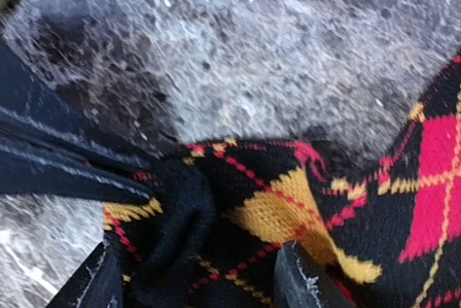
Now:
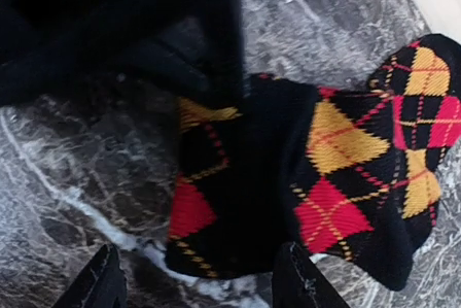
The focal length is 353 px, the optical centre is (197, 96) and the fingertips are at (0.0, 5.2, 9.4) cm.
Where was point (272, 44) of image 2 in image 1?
[224, 82]
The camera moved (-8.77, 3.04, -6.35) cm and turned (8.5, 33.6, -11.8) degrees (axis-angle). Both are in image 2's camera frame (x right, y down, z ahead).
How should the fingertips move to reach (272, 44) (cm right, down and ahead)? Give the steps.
Match in image 1: (224, 82)
Lens distortion: small
Corrected for the turn = (224, 82) rotated by (-8.5, -33.6, 11.8) degrees = (-3, 120)
Shift in x = -3 - 272 = -275 px
Pixels from centre = -3 - 197 = -200 px
Depth = (focal length × move right - pixels from centre × move ahead) / shift = (353 × (-8.77) - (-200) × (-6.35)) / (-275) = (-3095.81 - 1270) / (-275) = -4365.81 / (-275) = 15.9 cm
Right of the camera = (x - centre x) × depth / focal length = (272 - 197) × 15.9 / 353 = 3.4 cm
Down from the camera = (y - centre y) × depth / focal length = (44 - 96) × 15.9 / 353 = -2.3 cm
From the fingertips = (right, down, depth) - fingertips = (3.4, -2.3, 15.9) - (0.0, 5.2, 9.4) = (3.4, -7.5, 6.5) cm
Between the fingers? no
